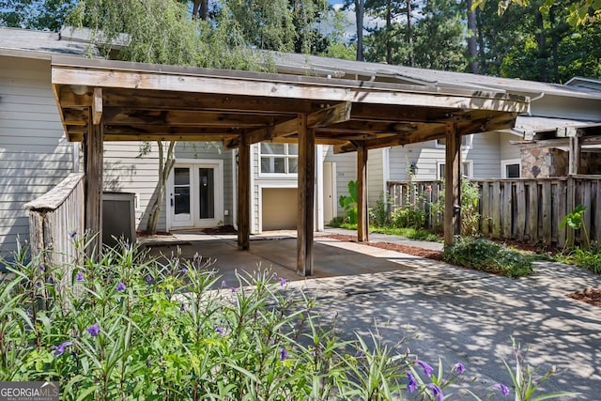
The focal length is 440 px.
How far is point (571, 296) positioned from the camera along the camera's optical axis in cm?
523

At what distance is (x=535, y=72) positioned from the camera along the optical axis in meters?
25.8

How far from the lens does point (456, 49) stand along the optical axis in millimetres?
27328

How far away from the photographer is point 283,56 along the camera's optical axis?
1098 centimetres

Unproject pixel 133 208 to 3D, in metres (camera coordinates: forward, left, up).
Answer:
(8.73, 3.31, -0.15)

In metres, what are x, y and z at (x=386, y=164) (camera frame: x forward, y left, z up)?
(13.84, -2.71, 1.12)

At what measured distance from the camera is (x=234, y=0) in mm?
10102

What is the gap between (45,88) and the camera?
9141 mm

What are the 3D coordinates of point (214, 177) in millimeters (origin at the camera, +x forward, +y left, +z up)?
(13344, 2612, 714)

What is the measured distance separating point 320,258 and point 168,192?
6470mm

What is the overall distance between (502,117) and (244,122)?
424cm

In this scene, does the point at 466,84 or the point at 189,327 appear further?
the point at 466,84

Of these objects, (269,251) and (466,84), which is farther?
(466,84)

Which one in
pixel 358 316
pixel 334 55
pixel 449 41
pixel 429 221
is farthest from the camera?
pixel 449 41

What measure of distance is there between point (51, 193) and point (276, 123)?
4514 mm

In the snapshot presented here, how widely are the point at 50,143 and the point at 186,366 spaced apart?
29.8ft

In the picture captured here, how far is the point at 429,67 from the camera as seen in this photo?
90.6 feet

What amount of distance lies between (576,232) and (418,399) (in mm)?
6846

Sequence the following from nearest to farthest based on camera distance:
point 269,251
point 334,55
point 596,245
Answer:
1. point 596,245
2. point 269,251
3. point 334,55

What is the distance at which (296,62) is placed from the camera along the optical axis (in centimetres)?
1269

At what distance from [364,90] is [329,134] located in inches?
167

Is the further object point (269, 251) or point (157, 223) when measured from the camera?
point (157, 223)

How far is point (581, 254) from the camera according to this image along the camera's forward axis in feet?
23.9
